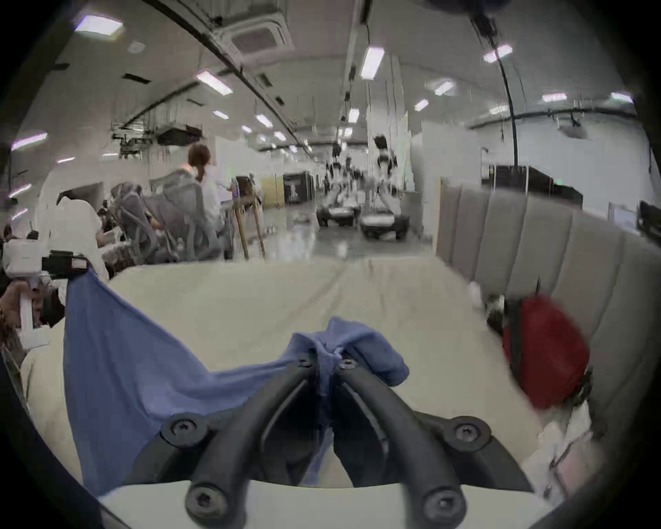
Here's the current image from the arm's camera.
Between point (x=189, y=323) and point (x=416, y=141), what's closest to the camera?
point (x=189, y=323)
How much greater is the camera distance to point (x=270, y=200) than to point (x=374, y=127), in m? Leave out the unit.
2.30
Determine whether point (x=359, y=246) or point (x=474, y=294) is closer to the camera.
point (x=474, y=294)
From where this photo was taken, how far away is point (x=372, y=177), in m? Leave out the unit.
2.47
